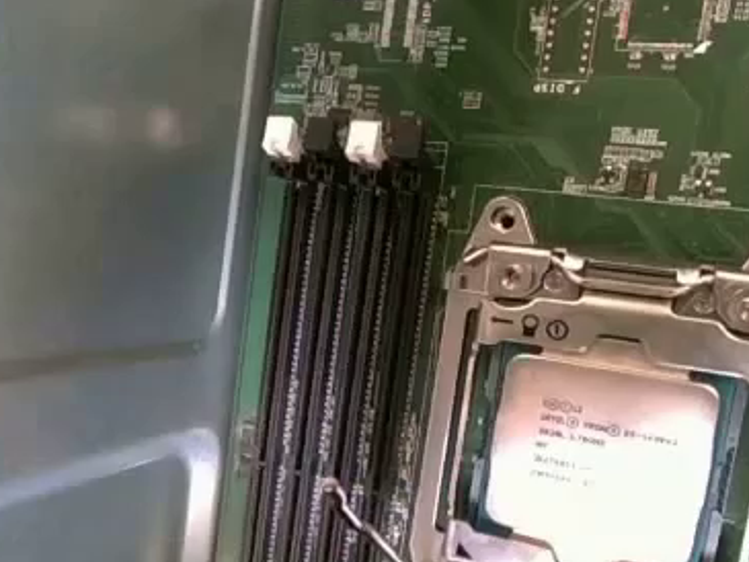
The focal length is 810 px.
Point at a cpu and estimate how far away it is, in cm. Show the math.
Pixel: (602, 460)
Edges: (488, 453), (708, 485)
Size in pixels = sqrt((708 - 488)**2 + (485 - 453)**2) = 222 px
Real size ~ 4.3 cm
Depth = focal length * real size / size in pixels = 810 * 4.3 / 222 = 15.7 cm
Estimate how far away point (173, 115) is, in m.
0.173
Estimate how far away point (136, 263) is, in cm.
17.0
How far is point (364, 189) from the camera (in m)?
0.185
